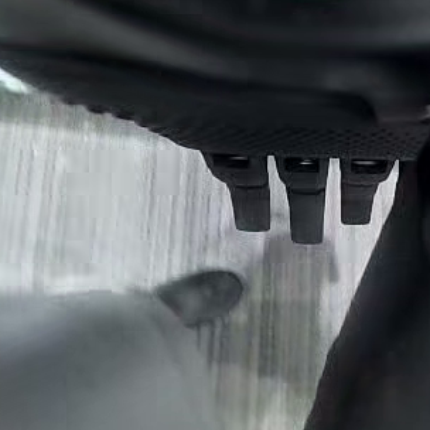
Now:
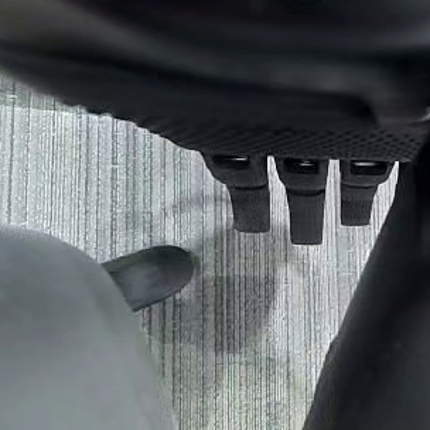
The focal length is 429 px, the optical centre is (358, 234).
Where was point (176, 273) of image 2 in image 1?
[225, 296]
